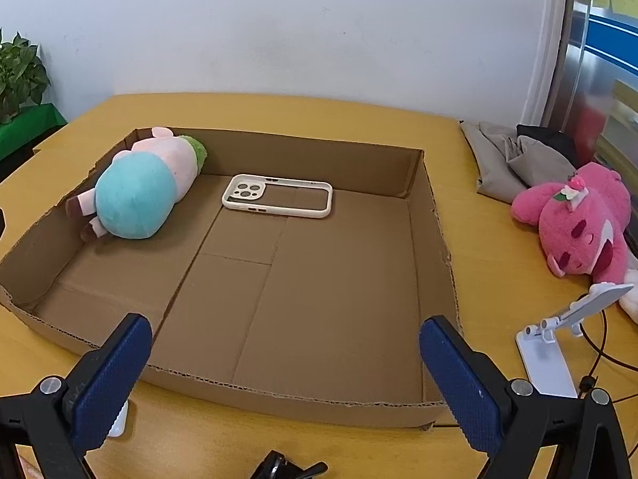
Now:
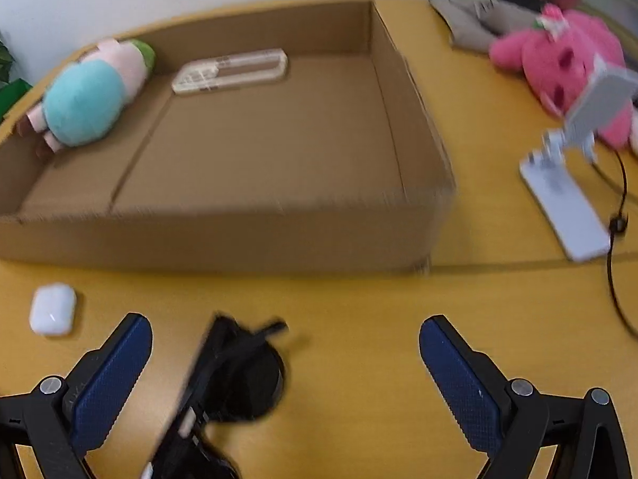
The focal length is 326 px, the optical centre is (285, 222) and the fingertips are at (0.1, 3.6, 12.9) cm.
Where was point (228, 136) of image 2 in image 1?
[277, 276]
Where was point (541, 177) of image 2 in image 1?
[533, 344]
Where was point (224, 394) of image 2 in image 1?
out of view
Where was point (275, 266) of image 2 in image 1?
[320, 421]
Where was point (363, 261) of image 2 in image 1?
[386, 425]
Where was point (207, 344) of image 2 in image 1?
[259, 469]
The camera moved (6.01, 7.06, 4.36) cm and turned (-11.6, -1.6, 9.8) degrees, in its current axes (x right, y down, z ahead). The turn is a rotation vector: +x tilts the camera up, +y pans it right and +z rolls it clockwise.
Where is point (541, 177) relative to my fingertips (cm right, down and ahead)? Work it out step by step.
In image 1: (533, 344)
Lens distortion: too large to triangulate
Depth ~ 22.1 cm
Right of the camera ~ 22.8 cm
Down from the camera ~ -4.0 cm
From the fingertips = (right, down, depth) - fingertips = (22.8, -4.0, 22.1) - (0.1, 3.6, 12.9) = (22.7, -7.6, 9.2) cm
Between the fingers? no
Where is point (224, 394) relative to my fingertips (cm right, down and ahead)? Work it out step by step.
In image 1: out of view, so can't triangulate
Depth ~ 15.8 cm
Right of the camera ~ -3.3 cm
Down from the camera ~ 9.4 cm
From the fingertips = (right, down, depth) - fingertips = (-3.3, 9.4, 15.8) - (0.1, 3.6, 12.9) = (-3.4, 5.8, 2.9) cm
Between the fingers? no
